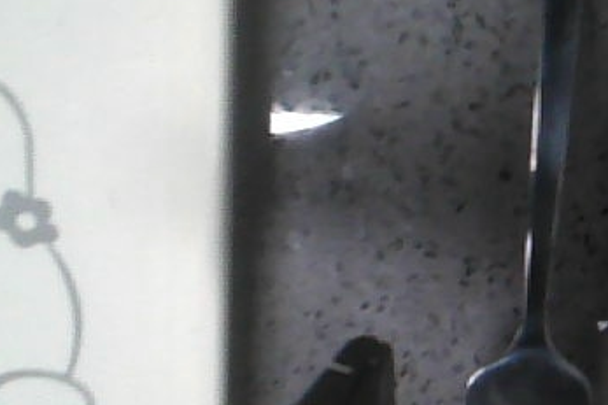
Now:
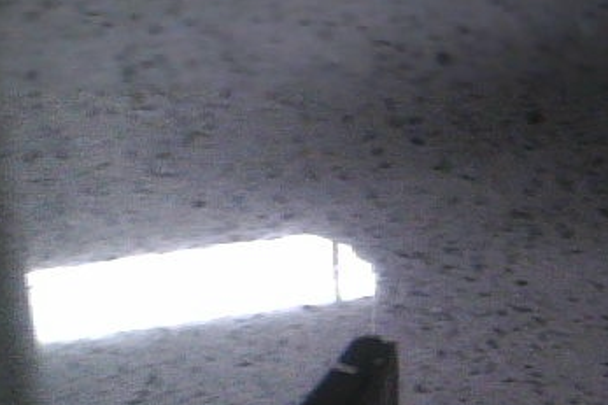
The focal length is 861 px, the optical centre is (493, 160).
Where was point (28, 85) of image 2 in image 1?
out of view
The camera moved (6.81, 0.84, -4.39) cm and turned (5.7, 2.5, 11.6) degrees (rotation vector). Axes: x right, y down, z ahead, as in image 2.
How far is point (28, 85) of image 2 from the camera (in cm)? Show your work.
Match in image 1: out of view, so can't triangulate
Estimated depth ≈ 20.2 cm
